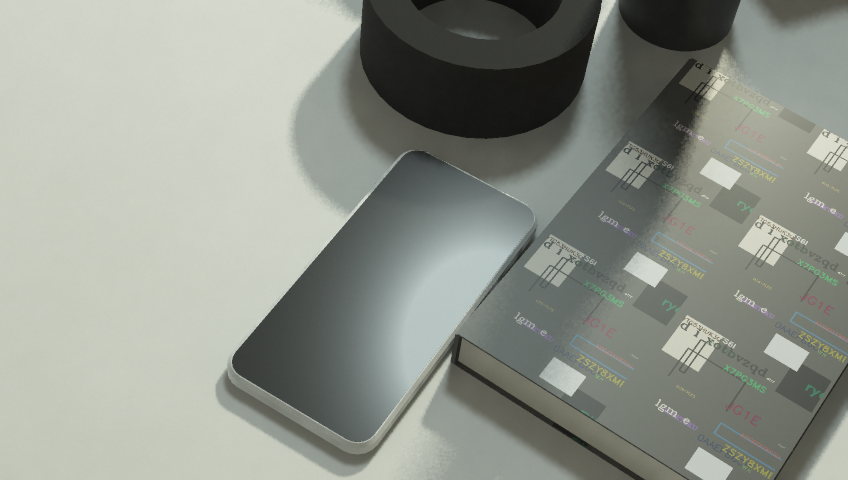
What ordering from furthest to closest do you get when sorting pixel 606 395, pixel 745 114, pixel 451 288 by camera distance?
pixel 745 114 > pixel 451 288 > pixel 606 395

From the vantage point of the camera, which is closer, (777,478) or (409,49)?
(777,478)

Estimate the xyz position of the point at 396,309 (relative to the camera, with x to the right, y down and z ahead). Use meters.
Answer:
(-0.012, 0.030, 0.652)

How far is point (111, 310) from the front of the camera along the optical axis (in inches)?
25.59

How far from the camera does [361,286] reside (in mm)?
658

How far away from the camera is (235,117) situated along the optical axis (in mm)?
720

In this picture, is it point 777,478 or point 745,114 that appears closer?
point 777,478

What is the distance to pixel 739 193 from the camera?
2.256 feet

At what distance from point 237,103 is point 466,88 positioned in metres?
0.112

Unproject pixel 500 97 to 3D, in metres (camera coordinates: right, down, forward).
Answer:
(0.035, -0.066, 0.703)

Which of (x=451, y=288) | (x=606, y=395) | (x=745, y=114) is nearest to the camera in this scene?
(x=606, y=395)

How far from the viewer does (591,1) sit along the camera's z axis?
0.718m

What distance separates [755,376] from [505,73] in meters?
0.176

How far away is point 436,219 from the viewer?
0.683 m

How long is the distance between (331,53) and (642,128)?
0.158m

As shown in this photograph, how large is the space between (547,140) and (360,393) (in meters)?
0.173

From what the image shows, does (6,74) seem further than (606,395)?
Yes

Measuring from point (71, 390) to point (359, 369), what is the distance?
11.8 centimetres

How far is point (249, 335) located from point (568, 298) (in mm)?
135

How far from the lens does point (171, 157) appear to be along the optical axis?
2.305ft

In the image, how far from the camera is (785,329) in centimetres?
64.5

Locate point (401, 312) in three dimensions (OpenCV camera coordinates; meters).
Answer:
(-0.010, 0.031, 0.652)

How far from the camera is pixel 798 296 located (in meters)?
0.656
